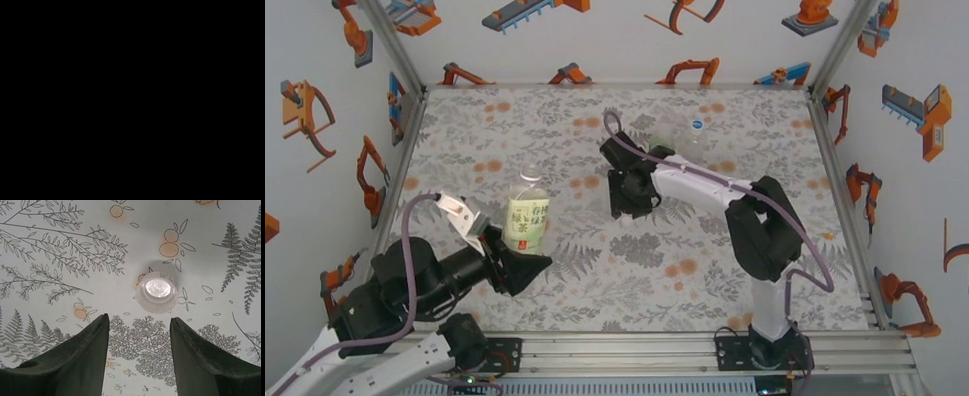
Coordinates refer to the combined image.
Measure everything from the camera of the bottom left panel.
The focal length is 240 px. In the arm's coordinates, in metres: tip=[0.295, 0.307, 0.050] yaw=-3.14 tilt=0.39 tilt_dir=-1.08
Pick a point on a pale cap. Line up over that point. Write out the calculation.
Pale cap: at (156, 290)
Spot straight below the gripper: (148, 290)
Error right in the picture ≈ 0.006 m
Error up in the picture ≈ 0.000 m
Picture right, in the arm's axes = (cos(yaw), sin(yaw)) = (cos(-3.14), sin(-3.14)) = (-1.000, -0.002)
Picture up, in the arm's axes = (-sin(yaw), cos(yaw)) = (0.002, -1.000)
Move = error right × picture right + error up × picture up = 0.006 × (-1.000, -0.002) + 0.000 × (0.002, -1.000) = (-0.006, 0.000) m
New position = tip + move = (0.295, 0.307) + (-0.006, 0.000) = (0.289, 0.307) m
Length of the move = √((-0.006)² + 0.000²) = 0.006 m
Lined up before the move (within 0.02 m)? 0.006 < 0.02, so yes
